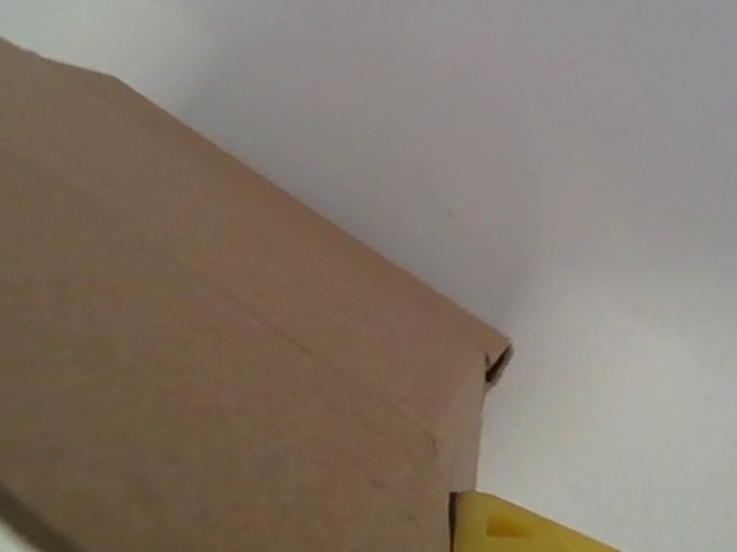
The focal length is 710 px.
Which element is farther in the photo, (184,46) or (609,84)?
(184,46)

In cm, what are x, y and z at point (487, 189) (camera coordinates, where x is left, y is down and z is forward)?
(-4.0, -2.9, 23.7)

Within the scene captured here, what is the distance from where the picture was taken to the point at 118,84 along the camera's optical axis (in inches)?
10.72

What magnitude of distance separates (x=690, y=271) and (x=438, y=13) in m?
0.12

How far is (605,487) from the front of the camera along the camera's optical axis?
21.8 centimetres

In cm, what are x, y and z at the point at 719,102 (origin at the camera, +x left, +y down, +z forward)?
(-11.6, -5.8, 22.3)

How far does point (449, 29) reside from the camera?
0.25 meters

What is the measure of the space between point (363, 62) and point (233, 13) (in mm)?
54

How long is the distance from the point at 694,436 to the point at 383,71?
16.0cm

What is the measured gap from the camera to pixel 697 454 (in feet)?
0.70

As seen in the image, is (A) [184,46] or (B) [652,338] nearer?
(B) [652,338]

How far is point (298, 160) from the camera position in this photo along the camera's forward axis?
0.25 m

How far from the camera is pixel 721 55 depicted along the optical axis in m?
0.23

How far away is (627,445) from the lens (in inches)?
8.59

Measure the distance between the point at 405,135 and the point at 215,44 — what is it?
0.262 ft

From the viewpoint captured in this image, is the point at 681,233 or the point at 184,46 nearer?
the point at 681,233

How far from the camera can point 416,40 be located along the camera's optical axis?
0.814 ft

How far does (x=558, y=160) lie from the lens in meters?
0.23

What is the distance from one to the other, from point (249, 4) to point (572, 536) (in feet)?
0.77

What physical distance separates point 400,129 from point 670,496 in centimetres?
14.9

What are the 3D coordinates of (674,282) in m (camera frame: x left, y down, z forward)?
(-0.099, 0.002, 0.220)
